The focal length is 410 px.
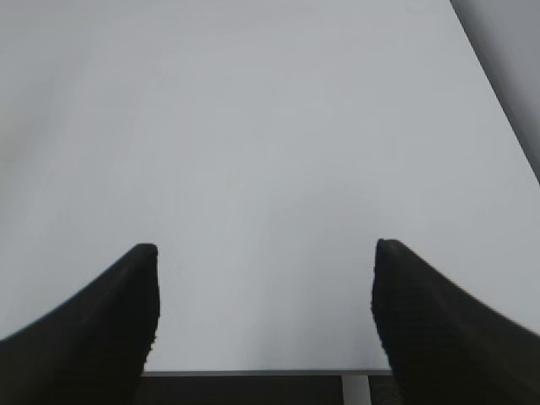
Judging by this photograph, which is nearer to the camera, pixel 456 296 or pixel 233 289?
pixel 456 296

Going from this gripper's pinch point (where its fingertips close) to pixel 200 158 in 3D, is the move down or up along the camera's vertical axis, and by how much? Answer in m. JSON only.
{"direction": "up", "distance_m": 0.059}

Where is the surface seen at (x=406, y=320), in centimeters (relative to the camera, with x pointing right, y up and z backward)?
(3.1, -3.1, -9.8)

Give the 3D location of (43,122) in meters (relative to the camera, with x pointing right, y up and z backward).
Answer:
(-0.287, 0.080, -0.524)

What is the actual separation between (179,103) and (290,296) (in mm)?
297

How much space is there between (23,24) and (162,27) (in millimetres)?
228

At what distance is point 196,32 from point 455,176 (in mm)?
428

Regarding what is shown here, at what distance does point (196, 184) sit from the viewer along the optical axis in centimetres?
45.4

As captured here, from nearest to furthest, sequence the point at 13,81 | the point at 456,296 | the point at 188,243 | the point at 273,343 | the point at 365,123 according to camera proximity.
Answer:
the point at 456,296 < the point at 273,343 < the point at 188,243 < the point at 365,123 < the point at 13,81

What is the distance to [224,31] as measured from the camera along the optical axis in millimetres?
634

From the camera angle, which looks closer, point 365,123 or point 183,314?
point 183,314

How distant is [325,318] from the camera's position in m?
0.361

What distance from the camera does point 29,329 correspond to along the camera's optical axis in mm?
77

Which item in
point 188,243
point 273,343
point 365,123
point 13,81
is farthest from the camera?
point 13,81

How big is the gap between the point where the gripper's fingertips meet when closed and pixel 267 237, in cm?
29.1

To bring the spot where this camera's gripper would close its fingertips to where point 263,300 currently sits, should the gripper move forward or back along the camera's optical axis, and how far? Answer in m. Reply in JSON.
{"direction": "forward", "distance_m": 0.251}

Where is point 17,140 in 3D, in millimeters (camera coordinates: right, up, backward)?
(-308, 56, -506)

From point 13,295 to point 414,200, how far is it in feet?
1.304

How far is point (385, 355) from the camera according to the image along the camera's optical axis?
1.123 feet

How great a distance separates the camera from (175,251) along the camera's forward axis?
405 millimetres

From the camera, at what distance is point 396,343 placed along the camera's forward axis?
4.11 inches

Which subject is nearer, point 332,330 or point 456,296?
point 456,296

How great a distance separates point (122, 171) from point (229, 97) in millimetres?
168

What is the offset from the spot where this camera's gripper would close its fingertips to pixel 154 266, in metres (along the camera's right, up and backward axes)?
(-0.032, 0.003, 0.005)

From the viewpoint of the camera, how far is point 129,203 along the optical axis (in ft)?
1.448

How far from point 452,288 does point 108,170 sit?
1.452 ft

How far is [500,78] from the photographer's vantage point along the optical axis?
0.546m
